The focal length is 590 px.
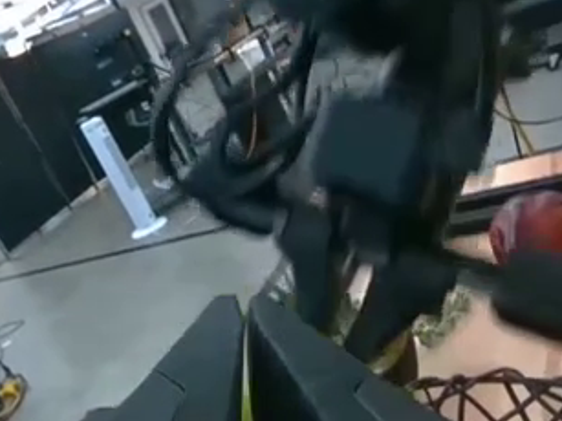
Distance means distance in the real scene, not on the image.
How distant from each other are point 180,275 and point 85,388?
0.925m

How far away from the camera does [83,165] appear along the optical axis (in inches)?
215.73

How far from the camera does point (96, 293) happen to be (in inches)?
142.23

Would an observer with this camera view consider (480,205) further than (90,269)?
No

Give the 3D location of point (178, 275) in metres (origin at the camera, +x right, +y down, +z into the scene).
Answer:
(-0.595, 0.373, 3.357)

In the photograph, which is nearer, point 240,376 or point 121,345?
point 240,376

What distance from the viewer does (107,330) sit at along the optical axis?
3077mm

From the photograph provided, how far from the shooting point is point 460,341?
0.553 metres

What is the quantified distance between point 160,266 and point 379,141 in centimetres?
346.6

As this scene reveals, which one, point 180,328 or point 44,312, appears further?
point 44,312

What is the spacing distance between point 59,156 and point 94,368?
311.1 cm

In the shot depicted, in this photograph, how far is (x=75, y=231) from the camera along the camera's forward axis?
5.079 m

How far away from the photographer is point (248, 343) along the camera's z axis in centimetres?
9.1

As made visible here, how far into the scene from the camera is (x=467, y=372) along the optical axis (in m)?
0.515

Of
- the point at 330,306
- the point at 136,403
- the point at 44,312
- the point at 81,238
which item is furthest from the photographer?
the point at 81,238

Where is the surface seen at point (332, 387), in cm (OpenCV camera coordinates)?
(0.6, 2.1, 7.2)

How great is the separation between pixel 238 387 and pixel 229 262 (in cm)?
318.8

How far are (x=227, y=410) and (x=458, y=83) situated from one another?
0.242 metres

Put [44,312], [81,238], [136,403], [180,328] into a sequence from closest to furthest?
[136,403] → [180,328] → [44,312] → [81,238]

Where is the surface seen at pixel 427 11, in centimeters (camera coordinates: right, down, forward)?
(6.2, -8.6, 26.9)

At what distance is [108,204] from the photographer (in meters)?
5.451

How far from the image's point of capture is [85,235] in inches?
191.48

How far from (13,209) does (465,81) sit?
5.448 meters
